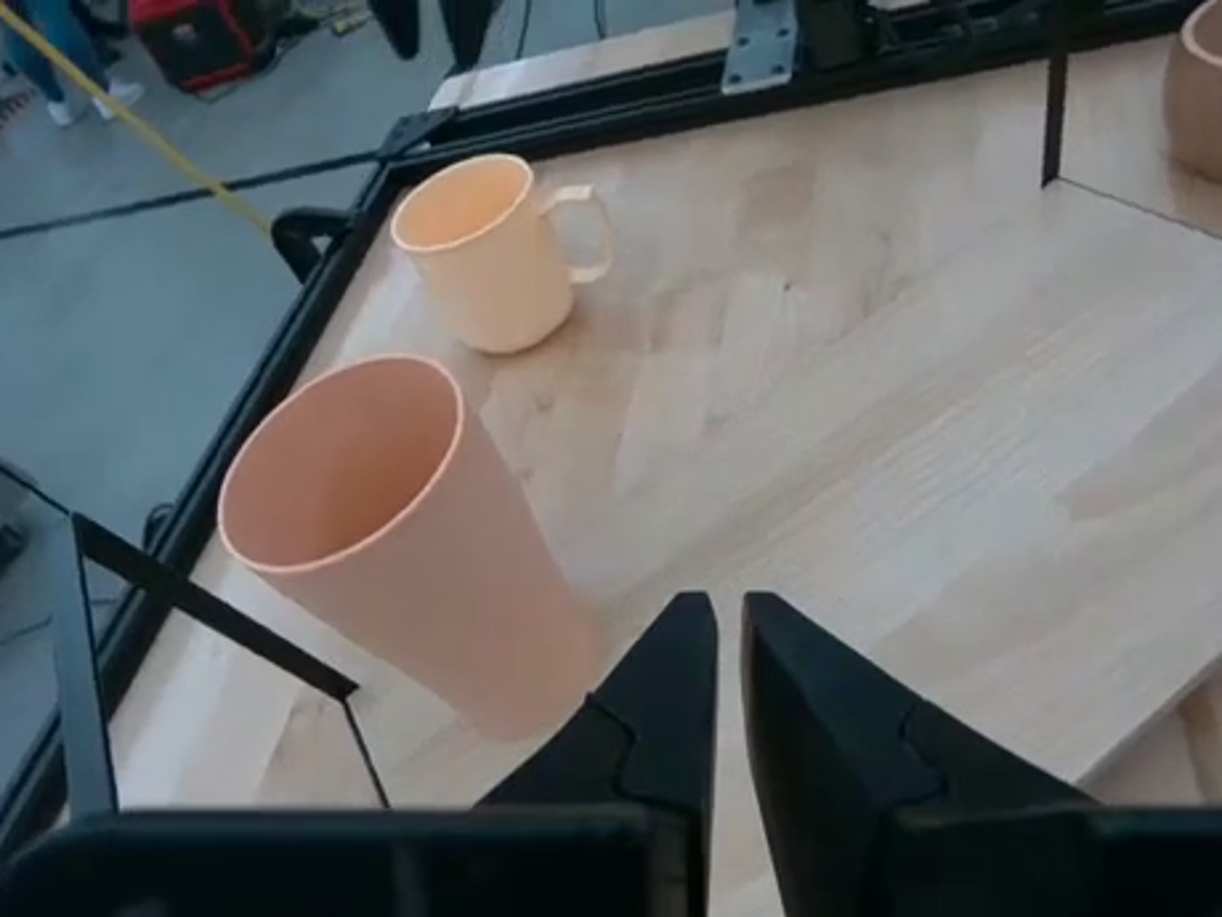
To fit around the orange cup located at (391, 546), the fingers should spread 2.6 inches.
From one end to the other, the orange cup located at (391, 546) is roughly 5.6 inches.
